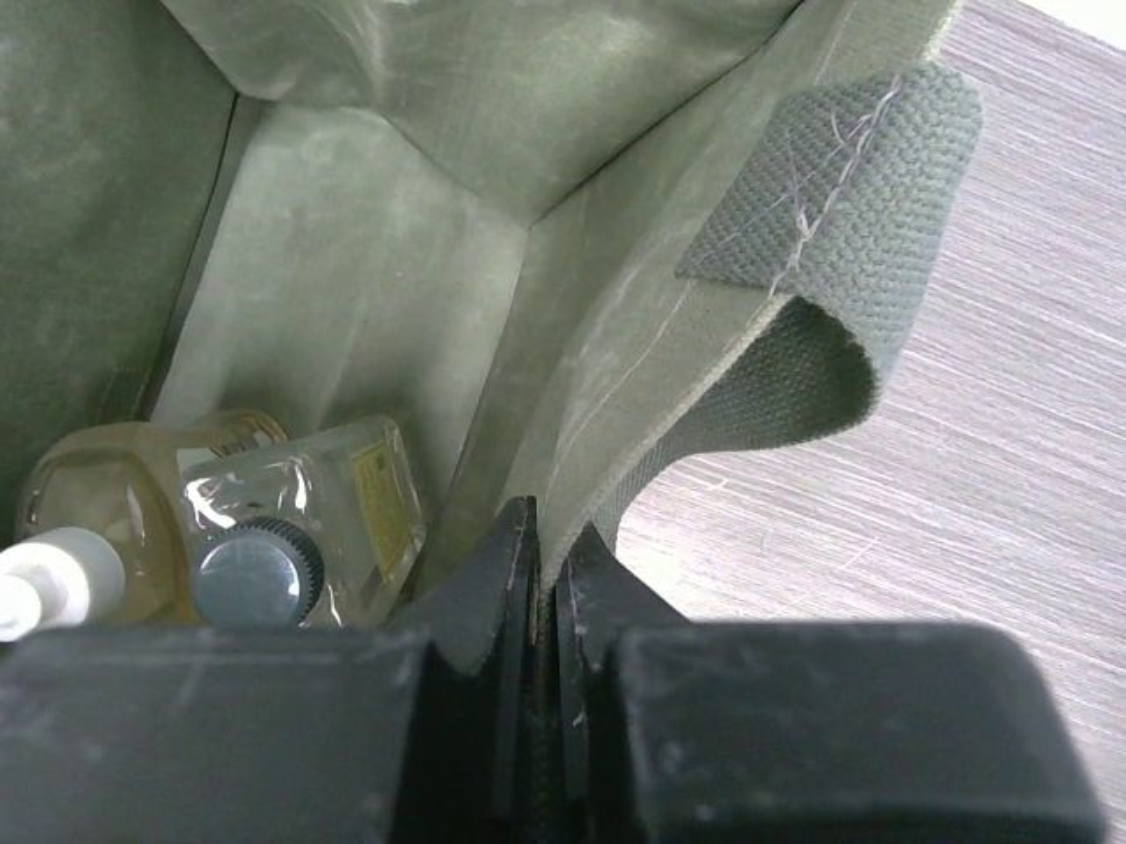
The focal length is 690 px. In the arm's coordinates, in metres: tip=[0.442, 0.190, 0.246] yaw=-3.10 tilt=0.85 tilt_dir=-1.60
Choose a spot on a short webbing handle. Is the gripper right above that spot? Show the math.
Short webbing handle: at (827, 229)
Going straight down, the gripper lands at: (517, 452)
Offset right in the image: about 0.036 m
Offset up in the image: about 0.047 m
Image right, in the arm's axes = (cos(yaw), sin(yaw)) = (cos(-3.10), sin(-3.10)) = (-0.999, -0.042)
Image up, in the arm's axes = (-sin(yaw), cos(yaw)) = (0.042, -0.999)
Move = offset right * image right + offset up * image up = 0.036 * (-0.999, -0.042) + 0.047 * (0.042, -0.999) = (-0.034, -0.048) m
Goal = tip + move = (0.442, 0.190) + (-0.034, -0.048) = (0.408, 0.142) m
Distance to move = sqrt((-0.034)^2 + (-0.048)^2) = 0.059 m
Lined up (within 0.02 m)? 0.059 >= 0.02, so no
